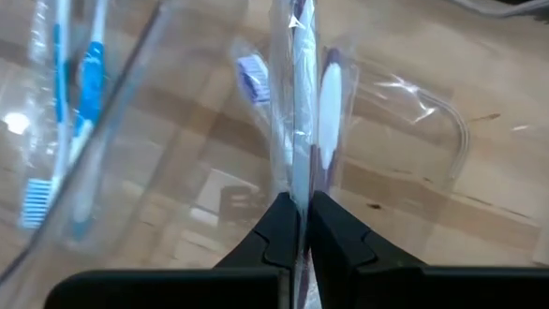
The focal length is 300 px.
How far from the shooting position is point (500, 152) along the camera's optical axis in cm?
15.3

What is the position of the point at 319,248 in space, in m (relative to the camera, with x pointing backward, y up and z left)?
(-0.081, -0.025, -0.012)

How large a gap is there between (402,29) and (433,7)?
2.1 cm

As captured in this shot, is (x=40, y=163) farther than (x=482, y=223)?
Yes

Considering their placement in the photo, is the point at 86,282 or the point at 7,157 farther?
the point at 7,157

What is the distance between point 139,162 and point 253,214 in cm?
7.2

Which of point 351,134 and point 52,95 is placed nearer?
point 351,134

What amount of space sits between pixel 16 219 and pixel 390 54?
0.793 feet

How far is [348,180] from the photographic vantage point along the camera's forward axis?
0.16 m

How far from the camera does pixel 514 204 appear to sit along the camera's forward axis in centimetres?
15.1

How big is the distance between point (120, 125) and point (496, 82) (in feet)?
0.68

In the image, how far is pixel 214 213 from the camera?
165 mm

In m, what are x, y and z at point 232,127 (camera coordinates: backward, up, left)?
(-0.168, 0.015, 0.023)

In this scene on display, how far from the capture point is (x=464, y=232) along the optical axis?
0.15 meters

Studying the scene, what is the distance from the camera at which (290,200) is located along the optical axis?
0.314ft

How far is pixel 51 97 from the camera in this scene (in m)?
0.19

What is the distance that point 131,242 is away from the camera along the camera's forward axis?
17.0 centimetres
